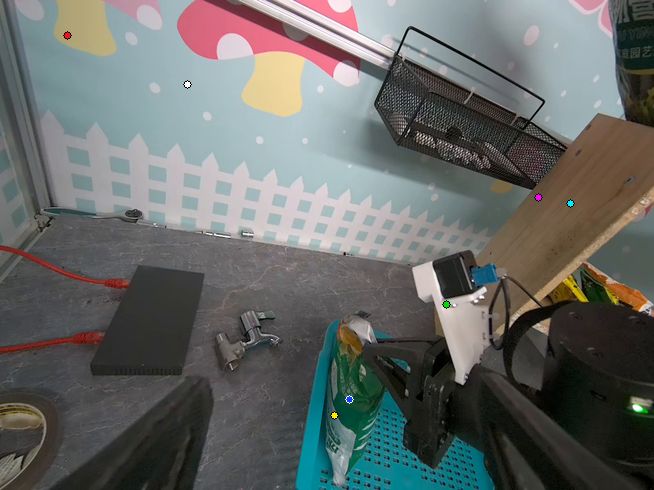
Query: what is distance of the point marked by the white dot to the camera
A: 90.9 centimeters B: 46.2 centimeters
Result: B
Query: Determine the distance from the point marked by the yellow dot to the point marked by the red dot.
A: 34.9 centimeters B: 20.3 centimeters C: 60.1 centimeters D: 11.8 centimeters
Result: C
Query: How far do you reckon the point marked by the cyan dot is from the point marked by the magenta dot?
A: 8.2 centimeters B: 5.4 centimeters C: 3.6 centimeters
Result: A
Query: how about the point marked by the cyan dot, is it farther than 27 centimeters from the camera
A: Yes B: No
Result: A
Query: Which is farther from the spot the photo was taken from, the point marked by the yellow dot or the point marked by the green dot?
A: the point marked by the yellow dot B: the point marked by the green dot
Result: A
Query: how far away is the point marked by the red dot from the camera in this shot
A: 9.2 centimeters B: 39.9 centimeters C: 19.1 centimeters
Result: B
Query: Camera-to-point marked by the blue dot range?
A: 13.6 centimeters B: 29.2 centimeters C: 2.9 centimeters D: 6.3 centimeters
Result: B
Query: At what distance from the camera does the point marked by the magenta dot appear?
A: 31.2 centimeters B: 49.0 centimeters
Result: B
